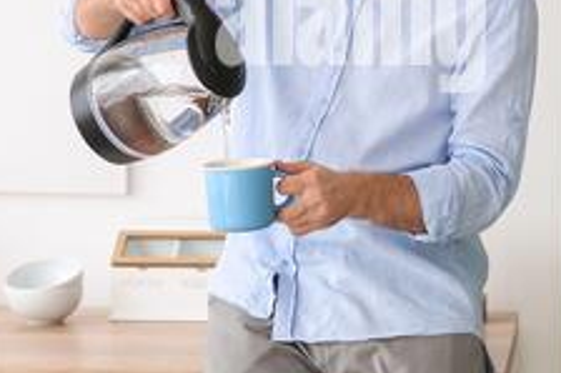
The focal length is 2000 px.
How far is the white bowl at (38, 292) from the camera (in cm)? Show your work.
Opposite edges: (4, 292), (83, 292)
Real size ≈ 12.4 cm
Apparent size = 83 − 4 = 79 px
Depth = focal length × real size ÷ apparent size = 2000 × 12.4 ÷ 79 = 313.9 cm
